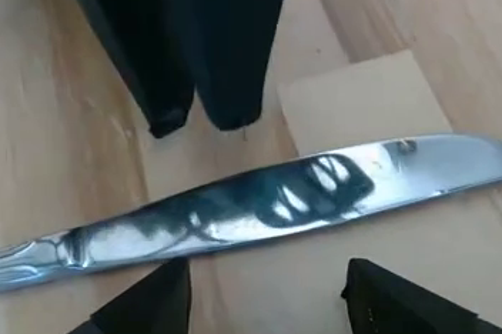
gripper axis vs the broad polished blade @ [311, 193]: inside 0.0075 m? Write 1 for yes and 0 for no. 0
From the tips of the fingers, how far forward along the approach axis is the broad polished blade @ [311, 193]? 1.9 cm.
